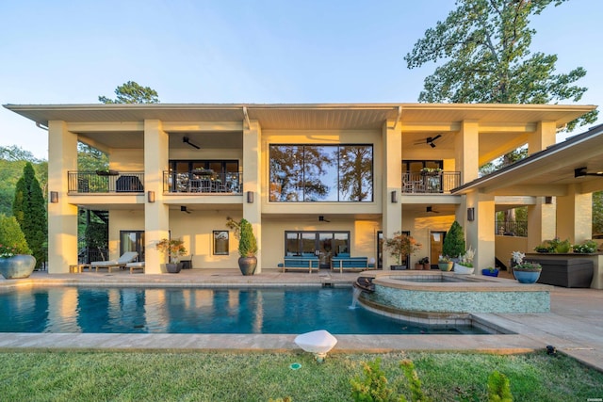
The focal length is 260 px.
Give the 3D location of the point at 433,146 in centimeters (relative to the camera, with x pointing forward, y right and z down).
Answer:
(1245, 625, -258)

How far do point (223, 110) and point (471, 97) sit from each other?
13804mm

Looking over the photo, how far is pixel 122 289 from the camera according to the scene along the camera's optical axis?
29.3 ft

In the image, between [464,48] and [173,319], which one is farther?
[464,48]

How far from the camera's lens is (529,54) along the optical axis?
1337cm

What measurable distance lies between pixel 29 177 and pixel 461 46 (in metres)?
23.1

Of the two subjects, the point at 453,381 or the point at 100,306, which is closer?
the point at 453,381

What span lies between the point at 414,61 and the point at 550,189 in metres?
10.5

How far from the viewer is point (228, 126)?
11023 mm

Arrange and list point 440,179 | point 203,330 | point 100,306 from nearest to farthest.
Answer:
point 203,330 < point 100,306 < point 440,179

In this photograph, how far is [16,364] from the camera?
133 inches

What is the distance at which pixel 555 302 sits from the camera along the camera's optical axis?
6336 millimetres

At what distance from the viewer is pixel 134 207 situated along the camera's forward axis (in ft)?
41.2

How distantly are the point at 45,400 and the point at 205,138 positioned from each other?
35.9 ft

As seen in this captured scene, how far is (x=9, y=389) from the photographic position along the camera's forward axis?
9.41 ft

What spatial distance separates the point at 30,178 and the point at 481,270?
20.0 metres

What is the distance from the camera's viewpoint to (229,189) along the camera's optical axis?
13070 millimetres

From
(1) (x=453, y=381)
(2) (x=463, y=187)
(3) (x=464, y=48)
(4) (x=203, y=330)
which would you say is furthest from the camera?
(3) (x=464, y=48)

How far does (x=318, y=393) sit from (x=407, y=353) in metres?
1.57

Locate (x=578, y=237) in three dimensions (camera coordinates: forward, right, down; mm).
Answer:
(9617, 10083, 1340)

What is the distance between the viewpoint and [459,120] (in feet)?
35.4

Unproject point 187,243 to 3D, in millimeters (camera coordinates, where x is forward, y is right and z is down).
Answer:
(13406, -5819, 2155)
